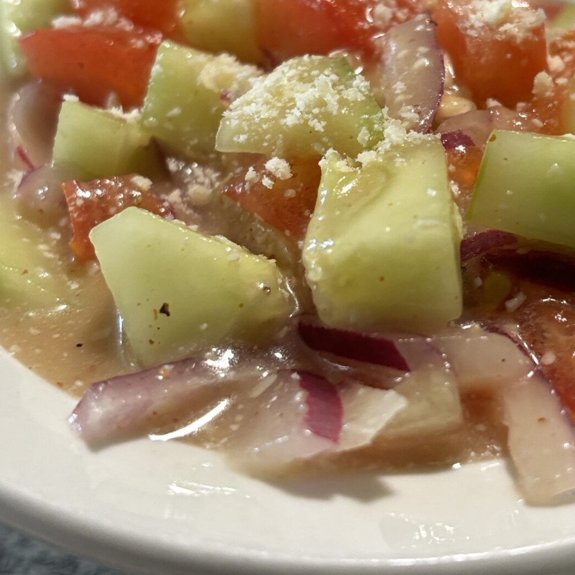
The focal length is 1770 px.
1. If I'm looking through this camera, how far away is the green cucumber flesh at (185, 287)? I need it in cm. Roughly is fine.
23 centimeters, roughly.
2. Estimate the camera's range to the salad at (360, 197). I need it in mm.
I'd estimate 228 millimeters.
